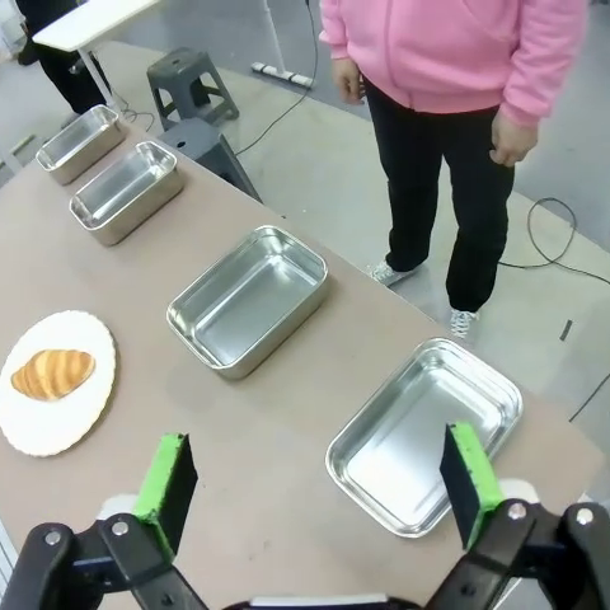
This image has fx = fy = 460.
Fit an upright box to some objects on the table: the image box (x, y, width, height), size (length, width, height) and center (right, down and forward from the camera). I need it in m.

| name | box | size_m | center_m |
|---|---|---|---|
| shallow metal tray | [325, 339, 197, 199] | [0.185, 0.130, 0.046] | [0.122, 0.133, 0.440] |
| shallow metal tray | [166, 226, 162, 153] | [0.189, 0.142, 0.055] | [-0.062, -0.005, 0.557] |

